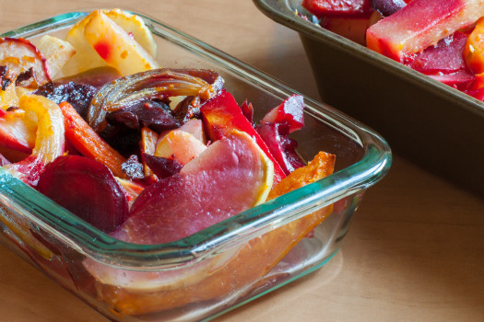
From the camera, the spot at (354, 263) is more distant than the pink vegetable slice near (191, 211) by 7.1 centimetres.
From where the picture was taken, the orange carrot stick near (89, 141) is about 46.6 centimetres away.
The caramelized onion slice near (151, 90) is at a depth of 48.7 centimetres.
The z-distance from the camera to the golden beet slice near (236, 264) is 41.6 centimetres.
From the lens, the spot at (255, 20) is about 69.2 centimetres away.
The spot at (324, 137) appears at a camera distance of 48.6 centimetres.
Looking through the camera, the spot at (434, 121) is about 49.8 centimetres away.
